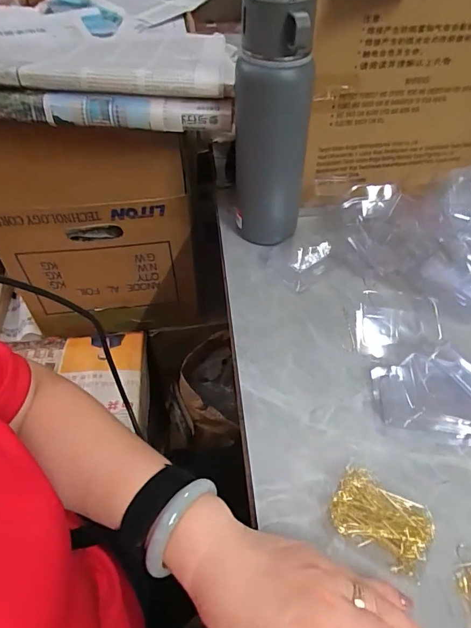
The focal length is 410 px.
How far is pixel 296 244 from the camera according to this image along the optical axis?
0.533 m

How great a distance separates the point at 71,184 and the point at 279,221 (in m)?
0.319

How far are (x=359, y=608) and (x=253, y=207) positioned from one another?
1.426 feet

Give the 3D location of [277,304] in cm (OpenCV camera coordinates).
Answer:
(5.0, -1.2, 48.5)

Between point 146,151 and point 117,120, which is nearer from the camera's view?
point 117,120

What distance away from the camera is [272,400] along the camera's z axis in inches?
15.65

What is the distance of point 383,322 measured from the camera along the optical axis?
0.462 m

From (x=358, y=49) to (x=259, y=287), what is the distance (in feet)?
0.972

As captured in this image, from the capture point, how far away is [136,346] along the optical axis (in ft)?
2.595

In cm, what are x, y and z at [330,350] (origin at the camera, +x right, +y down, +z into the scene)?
(9.9, 3.8, 43.2)

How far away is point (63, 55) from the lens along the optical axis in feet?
2.364

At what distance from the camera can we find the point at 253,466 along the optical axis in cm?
36.0

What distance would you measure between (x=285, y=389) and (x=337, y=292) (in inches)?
5.87

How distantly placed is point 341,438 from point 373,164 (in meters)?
0.394

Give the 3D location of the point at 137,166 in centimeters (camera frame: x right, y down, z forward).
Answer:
(-14.3, -21.6, 60.3)

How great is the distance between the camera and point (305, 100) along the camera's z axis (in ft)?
1.343

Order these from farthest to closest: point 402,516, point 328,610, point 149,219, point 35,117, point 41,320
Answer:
point 41,320 → point 149,219 → point 35,117 → point 402,516 → point 328,610

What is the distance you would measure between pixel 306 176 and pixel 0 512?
51.3 cm

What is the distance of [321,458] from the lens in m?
0.361

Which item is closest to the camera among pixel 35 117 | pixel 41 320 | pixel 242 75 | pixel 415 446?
pixel 415 446

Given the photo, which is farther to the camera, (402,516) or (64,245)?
(64,245)

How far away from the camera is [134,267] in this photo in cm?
75.4

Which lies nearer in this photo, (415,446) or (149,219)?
(415,446)
